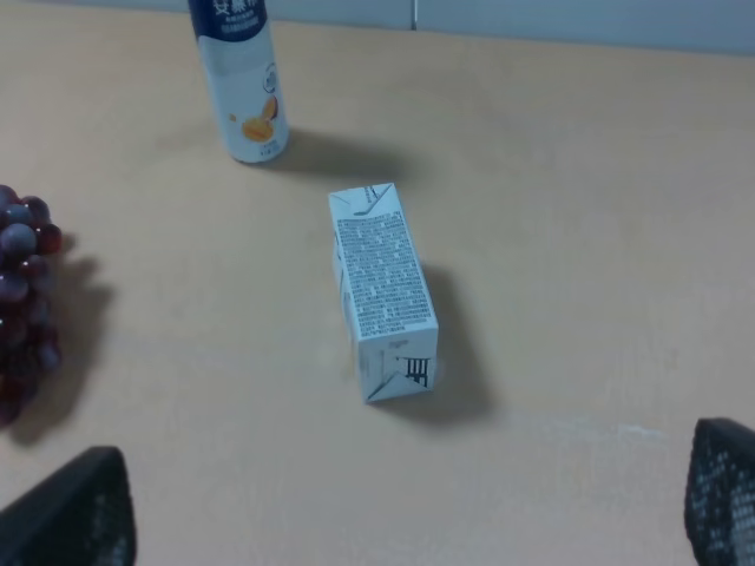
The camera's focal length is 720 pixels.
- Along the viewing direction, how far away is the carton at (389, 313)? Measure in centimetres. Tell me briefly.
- That's 36.3cm.
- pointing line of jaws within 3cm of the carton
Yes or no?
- no
